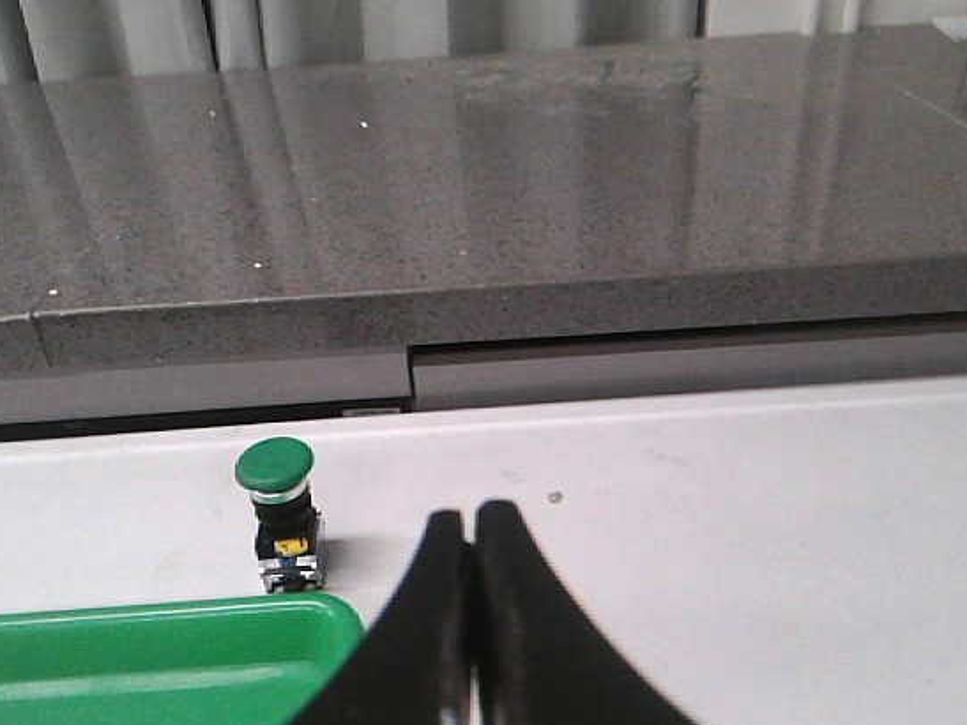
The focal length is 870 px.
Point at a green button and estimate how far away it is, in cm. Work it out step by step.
Pixel: (278, 511)
Edge pixels: (254, 518), (317, 510)
Size in pixels = sqrt((317 - 254)^2 + (518 - 510)^2) = 64 px
Actual size ≈ 3.2 cm
Depth = focal length * actual size / size in pixels = 870 * 3.2 / 64 = 43.5 cm
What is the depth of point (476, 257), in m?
0.573
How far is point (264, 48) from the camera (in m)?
1.061
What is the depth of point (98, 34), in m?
1.077
